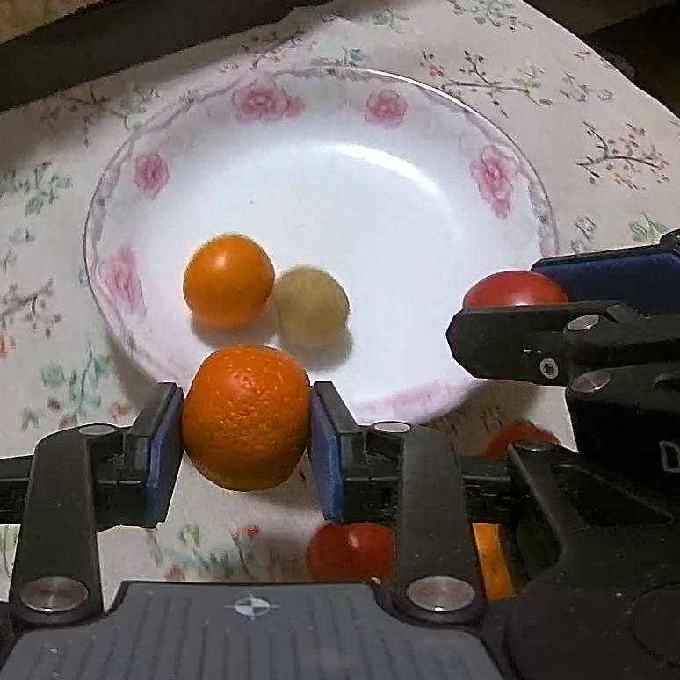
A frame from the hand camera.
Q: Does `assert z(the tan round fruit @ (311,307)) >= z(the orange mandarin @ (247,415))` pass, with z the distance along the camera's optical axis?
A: Yes
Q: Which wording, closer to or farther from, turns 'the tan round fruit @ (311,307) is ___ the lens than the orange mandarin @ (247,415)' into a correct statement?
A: Farther from
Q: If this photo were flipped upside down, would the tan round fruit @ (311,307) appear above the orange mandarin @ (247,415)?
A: No
